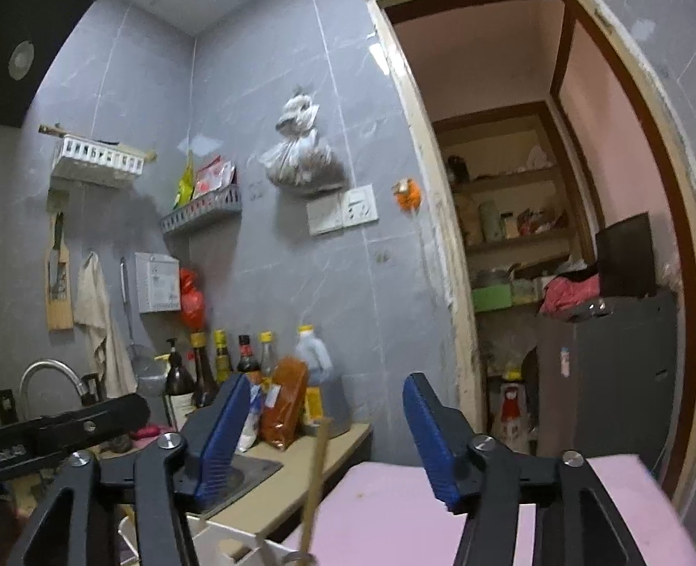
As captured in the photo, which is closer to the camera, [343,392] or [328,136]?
[343,392]

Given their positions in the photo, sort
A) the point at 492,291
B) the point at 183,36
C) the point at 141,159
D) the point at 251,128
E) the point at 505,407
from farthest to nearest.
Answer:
the point at 492,291 > the point at 505,407 > the point at 183,36 > the point at 251,128 > the point at 141,159

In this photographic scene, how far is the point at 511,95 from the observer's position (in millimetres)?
1634

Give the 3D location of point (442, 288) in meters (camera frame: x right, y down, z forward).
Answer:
(0.202, 0.011, 0.668)

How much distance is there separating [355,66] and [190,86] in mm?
738

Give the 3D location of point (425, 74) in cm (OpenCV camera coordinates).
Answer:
(53.2, -135.5, 174.8)

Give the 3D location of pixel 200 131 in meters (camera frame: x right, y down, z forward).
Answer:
(-0.512, -0.544, 0.967)

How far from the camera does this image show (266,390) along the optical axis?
687mm

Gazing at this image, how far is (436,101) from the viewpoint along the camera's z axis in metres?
1.84

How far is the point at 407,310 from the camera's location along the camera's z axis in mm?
690

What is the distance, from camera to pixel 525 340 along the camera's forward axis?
1700 mm

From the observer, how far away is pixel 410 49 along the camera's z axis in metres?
1.51

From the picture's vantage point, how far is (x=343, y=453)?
0.56 meters

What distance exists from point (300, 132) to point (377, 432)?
73.9cm

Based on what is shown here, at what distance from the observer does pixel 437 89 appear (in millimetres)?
1818

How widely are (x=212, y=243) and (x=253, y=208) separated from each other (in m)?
0.18

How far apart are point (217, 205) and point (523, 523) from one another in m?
0.89

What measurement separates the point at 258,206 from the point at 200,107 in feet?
1.79

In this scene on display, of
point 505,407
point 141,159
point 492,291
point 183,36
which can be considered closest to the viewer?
point 141,159

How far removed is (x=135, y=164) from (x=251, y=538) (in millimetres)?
844

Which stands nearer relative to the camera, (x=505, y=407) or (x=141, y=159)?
(x=141, y=159)

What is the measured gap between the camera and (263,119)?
853 mm

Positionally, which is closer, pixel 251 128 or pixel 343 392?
pixel 343 392
